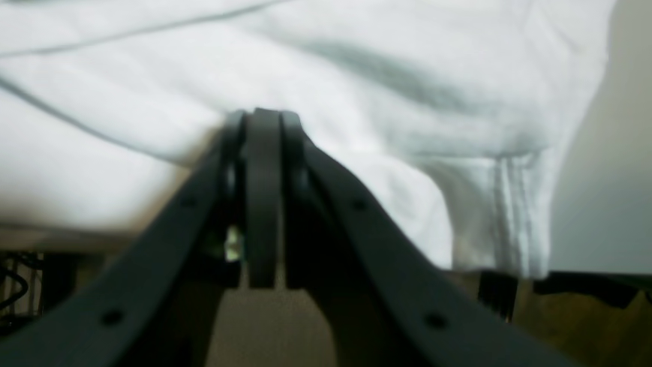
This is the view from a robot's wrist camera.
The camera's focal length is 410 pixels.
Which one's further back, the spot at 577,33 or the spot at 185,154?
the spot at 577,33
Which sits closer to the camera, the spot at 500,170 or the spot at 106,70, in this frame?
the spot at 106,70
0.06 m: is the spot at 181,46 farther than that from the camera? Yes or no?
yes
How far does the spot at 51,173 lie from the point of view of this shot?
roughly 0.099 m
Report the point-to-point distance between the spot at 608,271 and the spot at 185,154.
roughly 0.182 m
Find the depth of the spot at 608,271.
roughly 0.191 m
